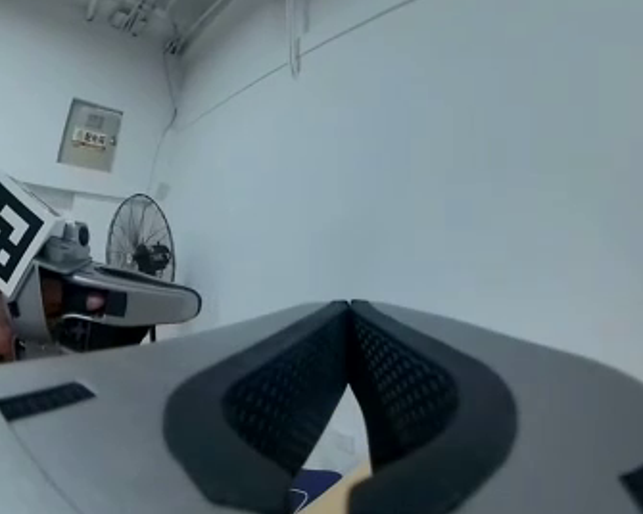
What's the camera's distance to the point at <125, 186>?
About 226.2 cm
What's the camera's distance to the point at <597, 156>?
About 52.9 cm
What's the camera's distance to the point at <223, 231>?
About 170.7 cm
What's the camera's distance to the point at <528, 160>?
About 65.4 cm
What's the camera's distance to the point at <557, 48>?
About 52.8 cm
